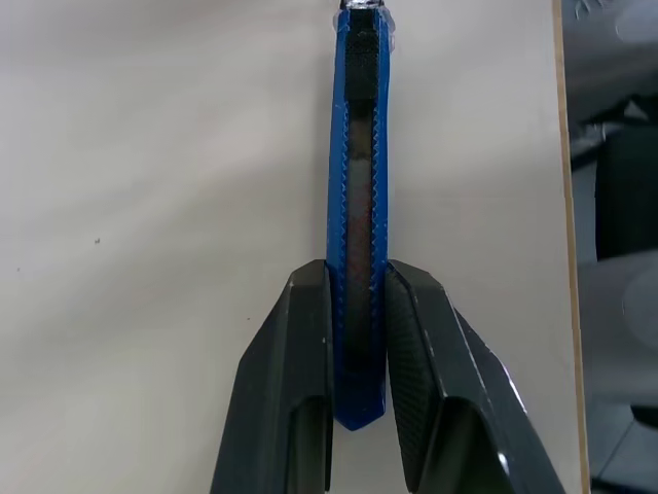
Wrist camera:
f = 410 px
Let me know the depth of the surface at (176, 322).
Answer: 99 mm
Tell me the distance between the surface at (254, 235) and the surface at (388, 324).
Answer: 44 mm
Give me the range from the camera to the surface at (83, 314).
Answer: 100 mm
